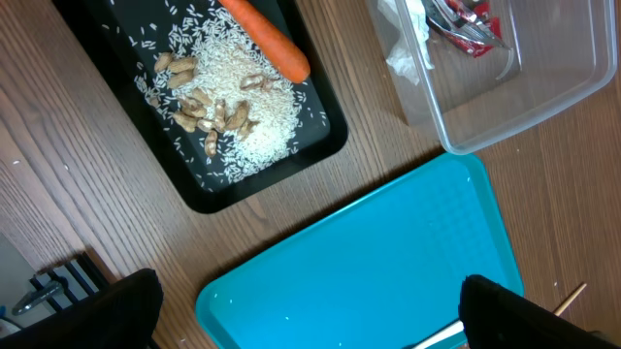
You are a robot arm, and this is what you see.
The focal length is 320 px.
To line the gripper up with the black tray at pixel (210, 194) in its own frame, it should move 116 mm to the left and 105 mm down.
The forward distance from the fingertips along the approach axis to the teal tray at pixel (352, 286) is 250 mm.
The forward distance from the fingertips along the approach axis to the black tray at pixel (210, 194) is 242 mm.
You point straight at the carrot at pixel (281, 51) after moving 30 mm to the left and 45 mm up.
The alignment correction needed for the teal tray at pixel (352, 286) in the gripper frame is 56 mm to the right and 254 mm down.
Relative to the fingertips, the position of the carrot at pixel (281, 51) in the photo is higher.
